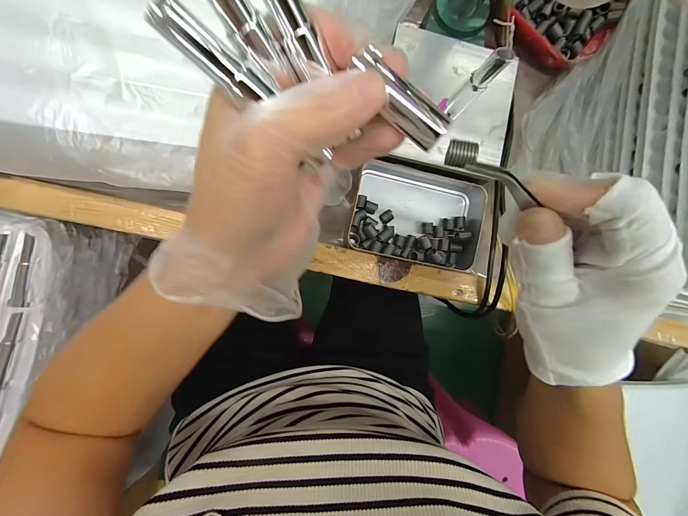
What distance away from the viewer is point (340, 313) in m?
0.48

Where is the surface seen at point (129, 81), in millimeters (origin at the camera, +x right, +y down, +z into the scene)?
(-130, -107, 182)

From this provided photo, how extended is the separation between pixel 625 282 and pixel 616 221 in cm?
3.0

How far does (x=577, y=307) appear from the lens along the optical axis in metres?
0.14

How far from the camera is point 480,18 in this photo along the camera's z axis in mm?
296

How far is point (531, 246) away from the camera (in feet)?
0.49

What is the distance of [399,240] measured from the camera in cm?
31.3

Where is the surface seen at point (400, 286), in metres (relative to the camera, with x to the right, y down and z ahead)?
(0.057, 0.028, 0.300)

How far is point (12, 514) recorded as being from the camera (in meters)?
0.17

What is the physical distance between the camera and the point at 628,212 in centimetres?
12.0

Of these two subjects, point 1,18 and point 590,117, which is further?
point 590,117

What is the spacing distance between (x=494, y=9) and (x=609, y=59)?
0.14 m

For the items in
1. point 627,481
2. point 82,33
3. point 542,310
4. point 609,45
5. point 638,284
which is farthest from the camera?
point 609,45

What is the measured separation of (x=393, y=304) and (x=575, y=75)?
351 millimetres

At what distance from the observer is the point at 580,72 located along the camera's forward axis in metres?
0.32

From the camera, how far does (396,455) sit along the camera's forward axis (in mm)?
236

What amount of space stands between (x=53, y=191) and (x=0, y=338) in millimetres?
191

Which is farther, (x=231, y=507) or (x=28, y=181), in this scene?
(x=28, y=181)

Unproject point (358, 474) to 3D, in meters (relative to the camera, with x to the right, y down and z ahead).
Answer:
(0.011, 0.162, 0.224)

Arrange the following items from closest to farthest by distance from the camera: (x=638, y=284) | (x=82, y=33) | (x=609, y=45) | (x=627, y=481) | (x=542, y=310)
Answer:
(x=638, y=284), (x=542, y=310), (x=82, y=33), (x=627, y=481), (x=609, y=45)

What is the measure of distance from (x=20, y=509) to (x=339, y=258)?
0.26 meters

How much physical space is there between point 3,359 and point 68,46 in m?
0.34

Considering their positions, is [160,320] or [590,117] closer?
[160,320]
